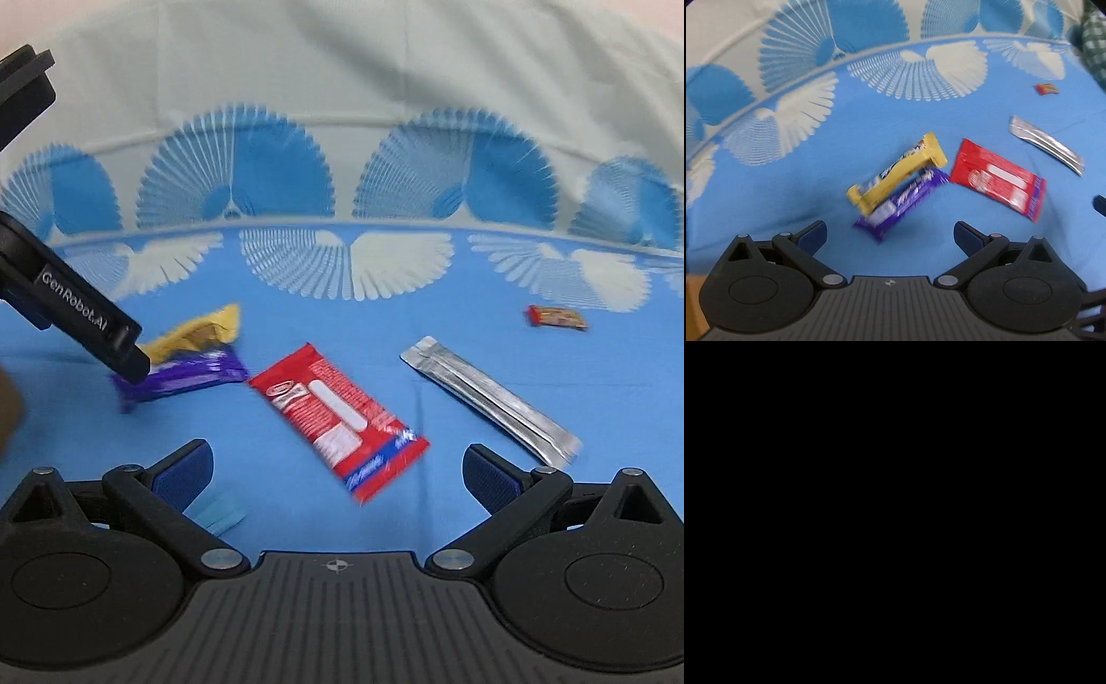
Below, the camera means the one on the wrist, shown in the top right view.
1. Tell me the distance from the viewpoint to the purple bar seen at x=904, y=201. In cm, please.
The purple bar seen at x=904, y=201 sits about 20.4 centimeters away.
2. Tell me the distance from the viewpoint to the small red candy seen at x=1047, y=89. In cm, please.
The small red candy seen at x=1047, y=89 sits about 27.2 centimeters away.
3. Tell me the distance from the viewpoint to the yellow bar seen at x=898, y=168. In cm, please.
The yellow bar seen at x=898, y=168 sits about 20.0 centimeters away.
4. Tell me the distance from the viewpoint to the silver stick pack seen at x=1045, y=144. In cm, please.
The silver stick pack seen at x=1045, y=144 sits about 22.7 centimeters away.
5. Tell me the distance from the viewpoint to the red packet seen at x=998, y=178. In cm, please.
The red packet seen at x=998, y=178 sits about 21.8 centimeters away.
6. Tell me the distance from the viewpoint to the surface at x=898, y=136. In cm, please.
The surface at x=898, y=136 sits about 26.0 centimeters away.
